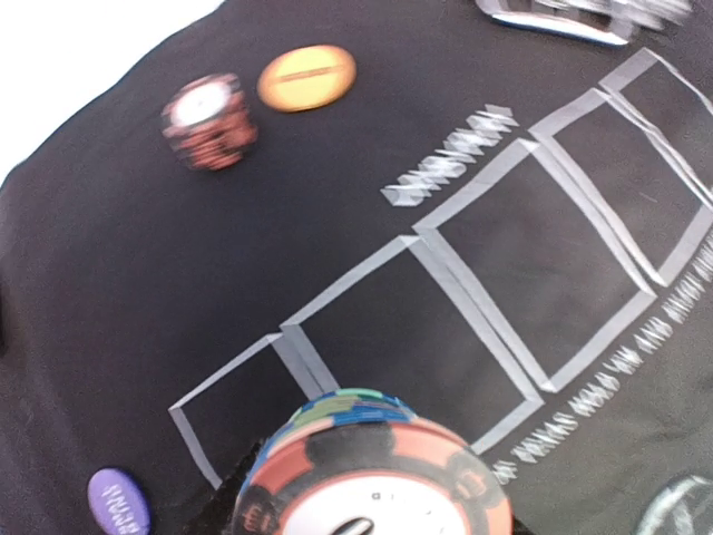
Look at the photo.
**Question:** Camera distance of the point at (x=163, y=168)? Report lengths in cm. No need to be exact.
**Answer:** About 21 cm from the camera.

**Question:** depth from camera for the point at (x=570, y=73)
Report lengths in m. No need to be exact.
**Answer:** 0.18 m, roughly.

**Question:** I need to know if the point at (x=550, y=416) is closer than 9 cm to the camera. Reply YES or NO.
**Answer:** NO

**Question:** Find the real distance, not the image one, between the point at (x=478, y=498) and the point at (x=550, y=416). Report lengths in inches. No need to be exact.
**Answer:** About 4 in.

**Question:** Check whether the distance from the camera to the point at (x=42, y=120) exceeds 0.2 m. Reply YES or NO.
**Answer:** YES

